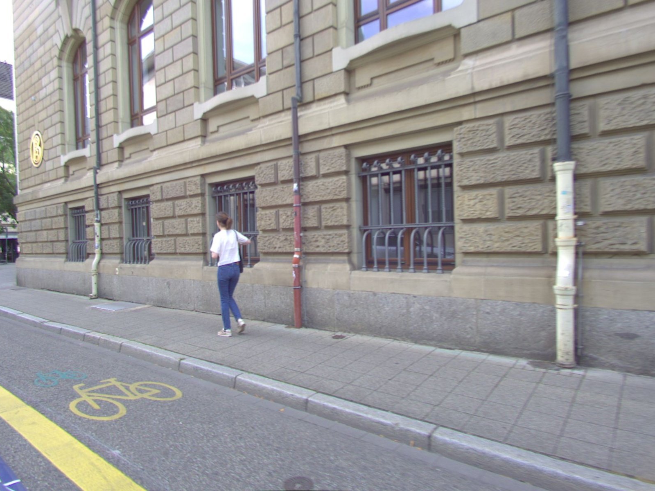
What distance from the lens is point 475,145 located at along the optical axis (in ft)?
16.0

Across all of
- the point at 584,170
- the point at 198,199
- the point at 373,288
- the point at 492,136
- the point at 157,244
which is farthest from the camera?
the point at 157,244

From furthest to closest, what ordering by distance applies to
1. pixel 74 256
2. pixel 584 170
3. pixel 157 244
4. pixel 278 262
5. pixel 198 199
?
pixel 74 256 → pixel 157 244 → pixel 198 199 → pixel 278 262 → pixel 584 170

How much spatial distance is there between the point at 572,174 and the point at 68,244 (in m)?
13.2

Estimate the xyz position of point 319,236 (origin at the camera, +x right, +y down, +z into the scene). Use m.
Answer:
(-0.13, -0.13, 6.29)

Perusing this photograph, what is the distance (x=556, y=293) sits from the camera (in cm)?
439

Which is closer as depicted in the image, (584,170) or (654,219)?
(654,219)

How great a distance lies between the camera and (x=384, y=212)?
587 centimetres

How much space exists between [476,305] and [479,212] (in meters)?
1.05

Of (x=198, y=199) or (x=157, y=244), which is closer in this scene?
(x=198, y=199)

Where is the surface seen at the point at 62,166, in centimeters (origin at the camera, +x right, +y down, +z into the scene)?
(-834, -241, 1233)

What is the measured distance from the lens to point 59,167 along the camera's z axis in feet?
40.8

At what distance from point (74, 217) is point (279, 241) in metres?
8.97

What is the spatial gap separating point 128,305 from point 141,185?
277 cm

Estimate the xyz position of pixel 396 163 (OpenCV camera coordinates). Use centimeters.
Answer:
(95, -112, 579)

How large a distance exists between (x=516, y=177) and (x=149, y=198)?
804 centimetres

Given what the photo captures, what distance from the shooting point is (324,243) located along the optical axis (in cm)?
625

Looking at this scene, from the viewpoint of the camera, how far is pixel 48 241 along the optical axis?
42.8 ft

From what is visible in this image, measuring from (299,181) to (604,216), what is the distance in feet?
12.8

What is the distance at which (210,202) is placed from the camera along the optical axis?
8.08m

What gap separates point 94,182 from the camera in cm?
1064

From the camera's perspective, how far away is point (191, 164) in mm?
8102

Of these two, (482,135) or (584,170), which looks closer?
(584,170)
